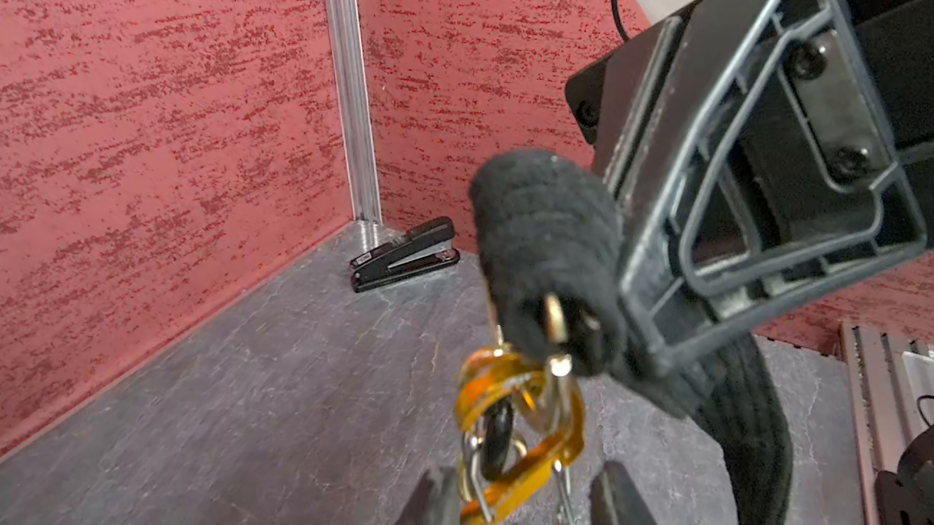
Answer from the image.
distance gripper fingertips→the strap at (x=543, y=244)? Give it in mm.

57 mm

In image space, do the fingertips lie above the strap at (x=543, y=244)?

no

